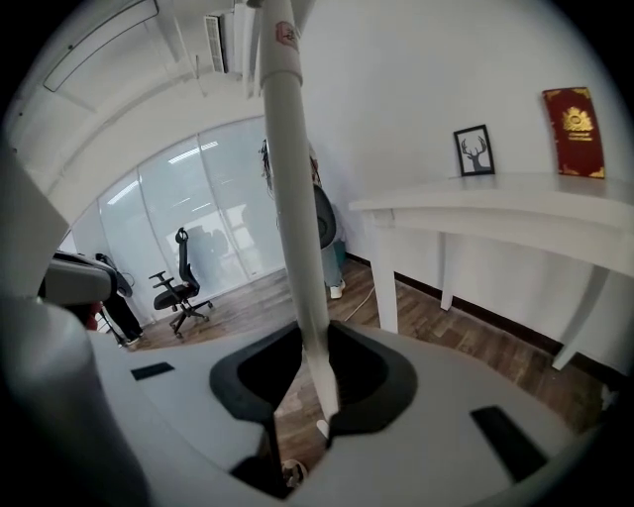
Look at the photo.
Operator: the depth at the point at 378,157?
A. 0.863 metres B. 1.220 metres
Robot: A
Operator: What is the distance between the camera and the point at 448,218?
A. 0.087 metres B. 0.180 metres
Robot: B
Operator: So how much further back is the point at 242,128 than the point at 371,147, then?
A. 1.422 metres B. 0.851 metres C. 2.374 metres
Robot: B
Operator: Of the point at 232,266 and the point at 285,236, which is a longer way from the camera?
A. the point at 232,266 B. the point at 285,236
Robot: A
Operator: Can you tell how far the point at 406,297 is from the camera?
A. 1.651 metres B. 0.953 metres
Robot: B
